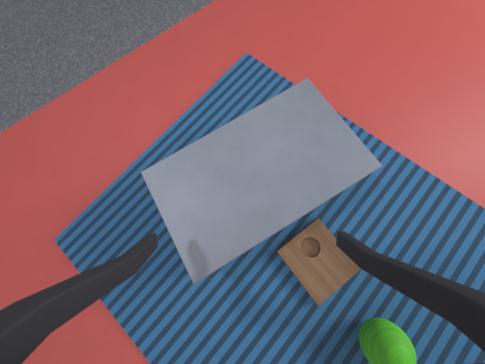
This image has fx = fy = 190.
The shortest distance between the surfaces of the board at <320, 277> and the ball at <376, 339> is 3.2 centimeters.
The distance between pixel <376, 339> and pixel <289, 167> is 16.1 centimeters.
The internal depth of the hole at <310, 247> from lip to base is 0.6 centimeters.
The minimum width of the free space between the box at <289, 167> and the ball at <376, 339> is 11.2 centimeters.
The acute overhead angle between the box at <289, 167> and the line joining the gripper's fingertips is 30 deg.
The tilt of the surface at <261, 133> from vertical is 90 deg.
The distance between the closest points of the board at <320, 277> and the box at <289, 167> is 1.5 centimeters.
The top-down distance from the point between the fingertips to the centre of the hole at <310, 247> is 6.4 centimeters.
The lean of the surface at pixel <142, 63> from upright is 90 deg.
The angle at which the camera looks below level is 76 deg.
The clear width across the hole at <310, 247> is 2.0 centimeters.
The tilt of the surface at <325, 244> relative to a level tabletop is 0 deg.
